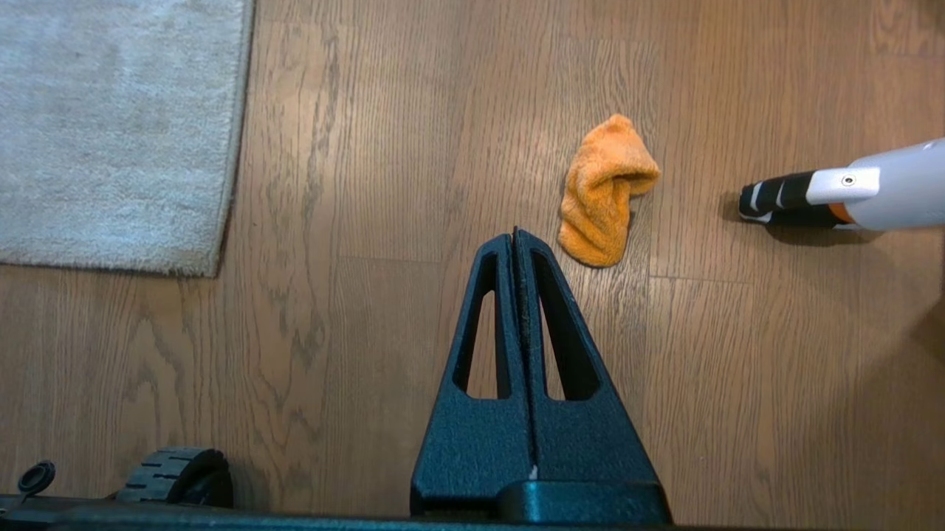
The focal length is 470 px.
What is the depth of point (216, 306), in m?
0.584
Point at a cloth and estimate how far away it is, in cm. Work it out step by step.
Position in the image: (615, 172)
Opposite edges: (574, 257), (634, 129)
Span in pixels = √((634 − 574)² + (257 − 129)²) = 141 px
True span ≈ 16.2 cm
Distance = focal length × true span ÷ span in pixels = 470 × 16.2 ÷ 141 = 54.0 cm
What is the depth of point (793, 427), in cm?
54.7
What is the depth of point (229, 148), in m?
0.591
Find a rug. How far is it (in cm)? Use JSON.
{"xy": [122, 71], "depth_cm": 59.9}
